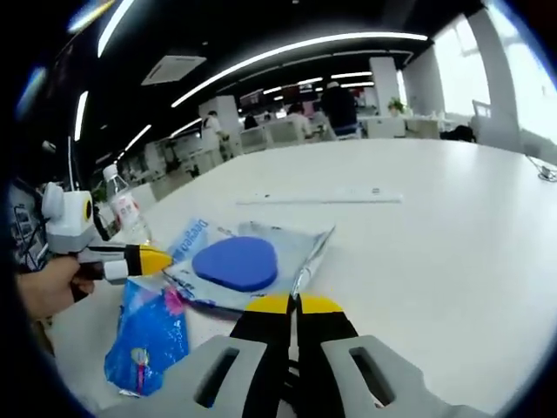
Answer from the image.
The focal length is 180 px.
Question: Which is the far one, the white power strip at column 318, row 198 or pixel column 445, row 218?
Answer: The white power strip at column 318, row 198

Question: Is it pixel column 432, row 156 or pixel column 179, row 328 that's closer to the camera?
Answer: Pixel column 179, row 328

Question: How far is pixel column 339, row 87 from me, looking through this camera, in inches?
Answer: ~74.3 in

Question: How far off is pixel column 428, row 186 from whoever took this picture, in inches?
Answer: ~10.0 in

Question: From this vantage point, how far off is pixel column 233, row 123, in inches?
Answer: ~192.0 in

